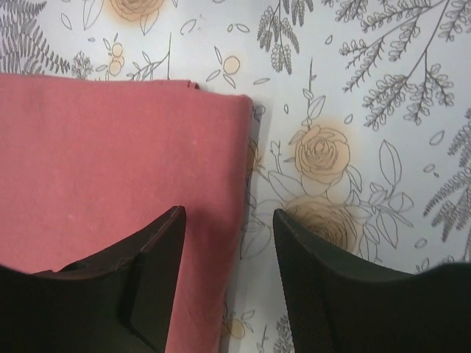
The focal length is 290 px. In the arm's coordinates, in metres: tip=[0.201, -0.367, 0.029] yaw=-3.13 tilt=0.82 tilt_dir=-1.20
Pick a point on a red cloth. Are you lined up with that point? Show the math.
Red cloth: pixel (100, 156)
Spot straight below the gripper: (227, 214)
Error right in the picture: about -0.078 m
Error up in the picture: about 0.029 m
Picture right, in the arm's axes = (cos(yaw), sin(yaw)) = (cos(-3.13), sin(-3.13)) = (-1.000, -0.012)
Picture up, in the arm's axes = (-sin(yaw), cos(yaw)) = (0.012, -1.000)
Move = error right * picture right + error up * picture up = -0.078 * (-1.000, -0.012) + 0.029 * (0.012, -1.000) = (0.078, -0.028) m
Target = tip + move = (0.201, -0.367) + (0.078, -0.028) = (0.279, -0.395) m
Length of the move = sqrt(0.078^2 + (-0.028)^2) = 0.083 m
Lined up (within 0.02 m)? 0.083 >= 0.02, so no
